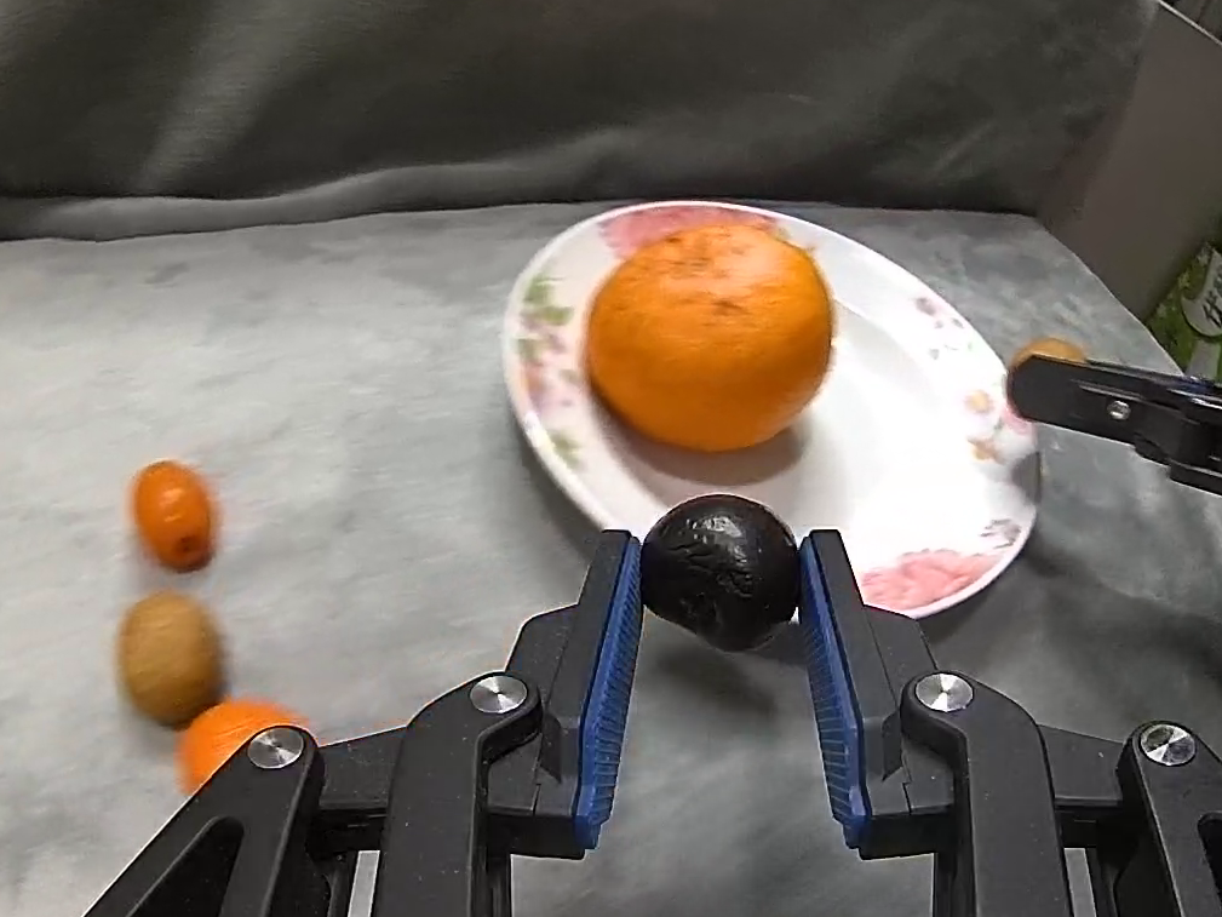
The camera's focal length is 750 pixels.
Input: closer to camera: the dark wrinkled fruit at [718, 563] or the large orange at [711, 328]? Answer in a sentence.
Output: Of the dark wrinkled fruit at [718, 563] and the large orange at [711, 328], the shallower in depth is the dark wrinkled fruit.
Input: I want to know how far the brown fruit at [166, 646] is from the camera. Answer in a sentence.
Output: Looking through the camera, the brown fruit at [166, 646] is about 117 mm away.
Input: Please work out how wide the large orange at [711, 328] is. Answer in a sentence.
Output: The estimated width of the large orange at [711, 328] is 70 mm.
